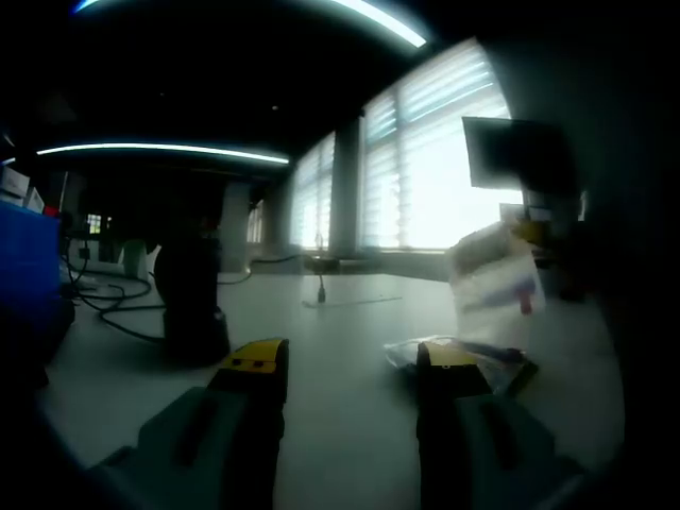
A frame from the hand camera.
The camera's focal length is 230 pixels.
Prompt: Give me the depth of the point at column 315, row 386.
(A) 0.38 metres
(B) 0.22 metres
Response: (B)

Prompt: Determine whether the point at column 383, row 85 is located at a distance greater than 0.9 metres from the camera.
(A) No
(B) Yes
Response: (B)

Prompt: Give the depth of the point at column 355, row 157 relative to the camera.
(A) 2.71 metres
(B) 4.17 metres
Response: (A)

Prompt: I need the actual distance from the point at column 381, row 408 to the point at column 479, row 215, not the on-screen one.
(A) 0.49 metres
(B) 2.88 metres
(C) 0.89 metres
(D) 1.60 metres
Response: (D)

